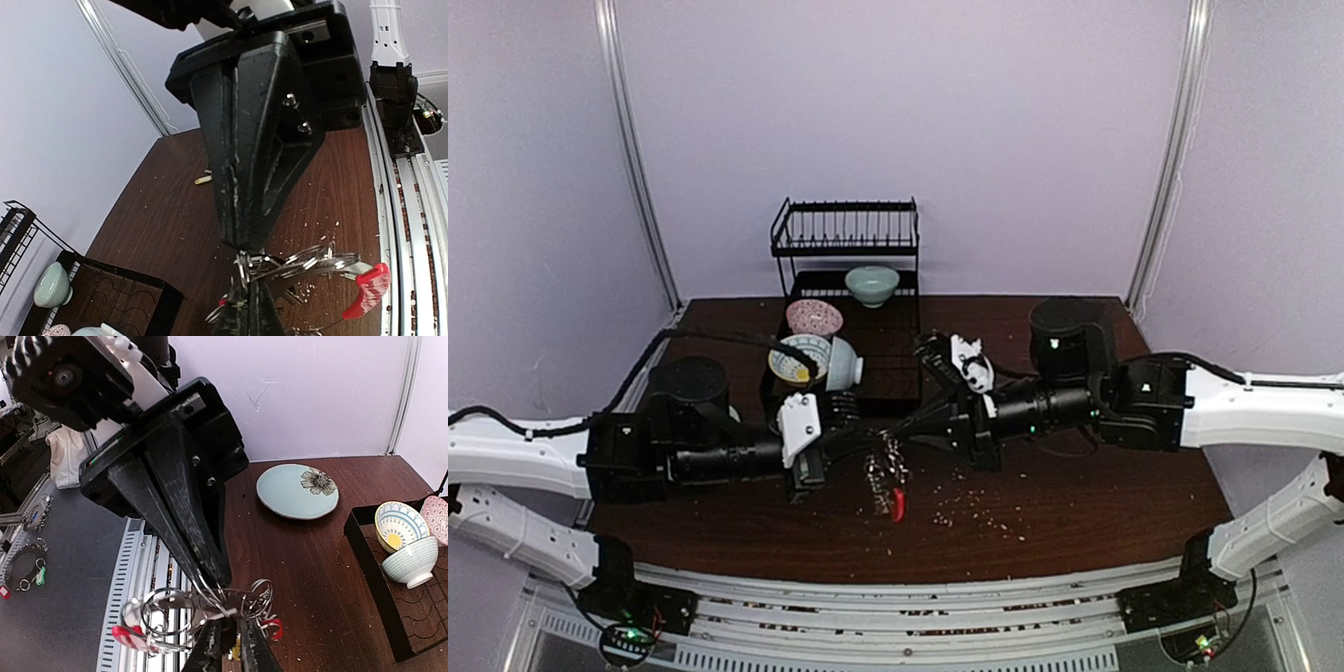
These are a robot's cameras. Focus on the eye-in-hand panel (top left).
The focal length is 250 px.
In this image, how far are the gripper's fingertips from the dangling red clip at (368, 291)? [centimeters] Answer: 6.0 centimeters
